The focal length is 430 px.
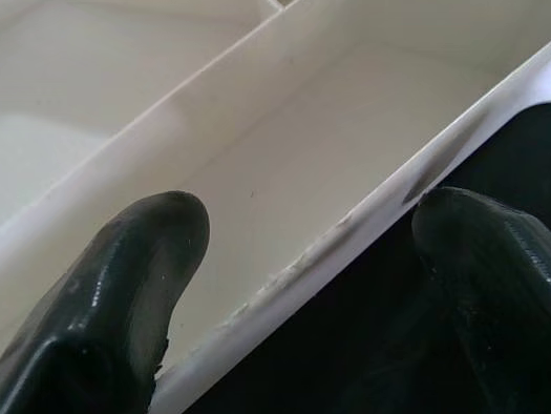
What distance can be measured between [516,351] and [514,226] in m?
0.020

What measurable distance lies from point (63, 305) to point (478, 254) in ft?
0.223

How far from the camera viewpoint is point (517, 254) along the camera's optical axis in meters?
0.067

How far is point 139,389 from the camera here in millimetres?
65

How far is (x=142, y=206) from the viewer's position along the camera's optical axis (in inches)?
3.25

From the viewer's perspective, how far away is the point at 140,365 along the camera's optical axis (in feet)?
0.214

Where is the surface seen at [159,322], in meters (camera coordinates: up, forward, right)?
(-0.020, 0.073, -0.020)

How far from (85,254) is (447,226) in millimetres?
69

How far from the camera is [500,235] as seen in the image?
7.1 centimetres

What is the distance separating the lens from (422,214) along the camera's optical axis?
0.100 meters

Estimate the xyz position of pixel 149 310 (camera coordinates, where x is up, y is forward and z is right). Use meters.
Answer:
(-0.017, 0.068, -0.020)

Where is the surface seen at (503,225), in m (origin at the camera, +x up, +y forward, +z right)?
(-0.003, 0.072, 0.039)

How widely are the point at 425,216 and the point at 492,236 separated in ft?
0.085

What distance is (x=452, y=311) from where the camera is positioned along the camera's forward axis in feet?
0.284

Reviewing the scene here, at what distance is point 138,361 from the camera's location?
2.54 inches

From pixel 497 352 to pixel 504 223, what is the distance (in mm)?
22

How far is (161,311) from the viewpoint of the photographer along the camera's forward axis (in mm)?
74

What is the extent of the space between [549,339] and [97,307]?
0.065m
